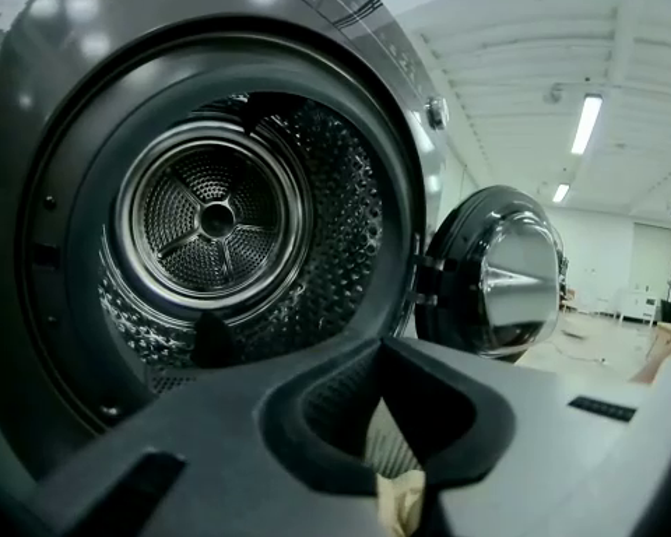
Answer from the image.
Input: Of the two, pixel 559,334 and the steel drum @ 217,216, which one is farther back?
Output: pixel 559,334
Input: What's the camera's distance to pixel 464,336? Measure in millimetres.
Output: around 334 millimetres
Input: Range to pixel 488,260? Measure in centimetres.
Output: around 31.8 centimetres
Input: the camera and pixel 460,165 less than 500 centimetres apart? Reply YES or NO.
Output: YES
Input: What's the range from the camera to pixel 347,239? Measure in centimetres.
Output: around 60.3 centimetres
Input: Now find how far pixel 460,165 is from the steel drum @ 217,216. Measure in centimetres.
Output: around 385.4 centimetres
